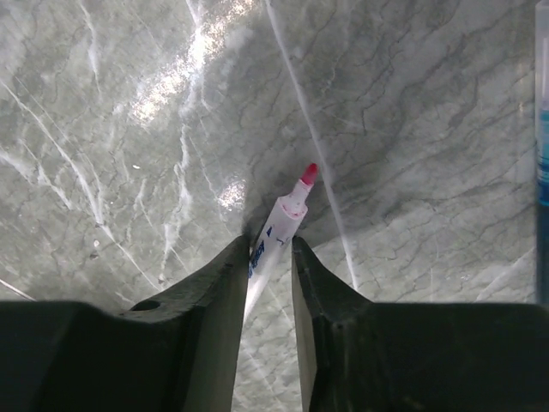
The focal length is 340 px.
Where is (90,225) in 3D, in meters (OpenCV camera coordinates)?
(-0.090, 0.010, 0.158)

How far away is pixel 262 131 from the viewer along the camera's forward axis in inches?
4.70

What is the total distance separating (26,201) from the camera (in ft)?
0.502

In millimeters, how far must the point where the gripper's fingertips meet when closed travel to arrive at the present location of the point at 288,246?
9

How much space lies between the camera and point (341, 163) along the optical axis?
0.124 meters

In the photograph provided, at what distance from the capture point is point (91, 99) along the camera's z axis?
0.119 metres

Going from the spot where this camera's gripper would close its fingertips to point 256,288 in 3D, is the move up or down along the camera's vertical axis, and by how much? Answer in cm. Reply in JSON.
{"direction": "down", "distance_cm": 2.2}

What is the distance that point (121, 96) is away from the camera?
0.385 ft

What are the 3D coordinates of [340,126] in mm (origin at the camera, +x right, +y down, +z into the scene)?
(20, -26, 115)

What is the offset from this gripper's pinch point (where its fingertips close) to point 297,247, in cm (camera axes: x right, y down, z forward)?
(1.2, -0.2, -2.0)

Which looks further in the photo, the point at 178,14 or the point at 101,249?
the point at 101,249

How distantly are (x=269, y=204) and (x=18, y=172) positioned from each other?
4.31 inches

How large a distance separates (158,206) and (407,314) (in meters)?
0.131

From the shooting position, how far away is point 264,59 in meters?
0.105

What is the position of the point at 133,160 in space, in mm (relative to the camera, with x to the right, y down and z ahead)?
(-58, -17, 133)

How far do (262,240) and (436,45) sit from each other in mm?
94

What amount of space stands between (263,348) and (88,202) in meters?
0.129

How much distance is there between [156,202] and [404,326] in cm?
13.0

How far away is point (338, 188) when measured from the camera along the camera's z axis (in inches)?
5.12

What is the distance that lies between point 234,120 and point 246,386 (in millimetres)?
198

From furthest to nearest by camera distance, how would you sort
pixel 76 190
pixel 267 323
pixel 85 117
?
1. pixel 267 323
2. pixel 76 190
3. pixel 85 117

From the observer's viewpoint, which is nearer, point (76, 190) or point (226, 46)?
point (226, 46)

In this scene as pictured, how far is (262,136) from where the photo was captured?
0.121 m

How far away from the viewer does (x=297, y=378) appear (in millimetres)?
222

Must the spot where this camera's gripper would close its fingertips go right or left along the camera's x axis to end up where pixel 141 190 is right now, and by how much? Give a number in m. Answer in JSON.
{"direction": "left", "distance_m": 0.053}

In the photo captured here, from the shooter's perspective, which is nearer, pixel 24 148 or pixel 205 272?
pixel 205 272

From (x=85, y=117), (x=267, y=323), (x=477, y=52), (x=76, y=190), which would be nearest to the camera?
(x=477, y=52)
